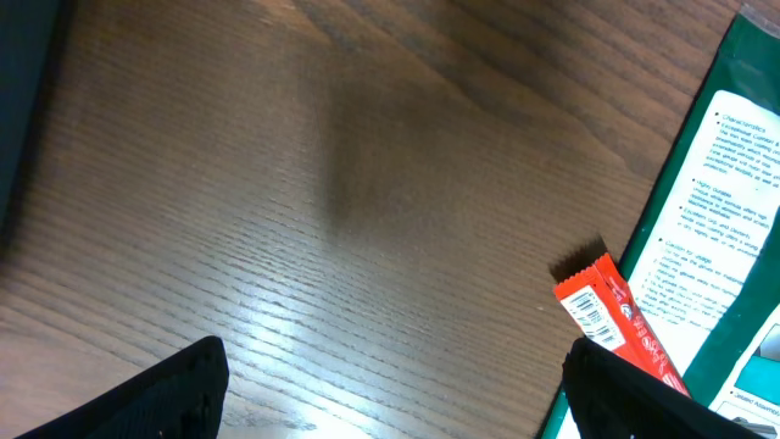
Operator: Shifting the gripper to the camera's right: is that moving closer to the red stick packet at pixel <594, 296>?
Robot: yes
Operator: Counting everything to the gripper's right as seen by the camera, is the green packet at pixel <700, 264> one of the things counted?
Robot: yes
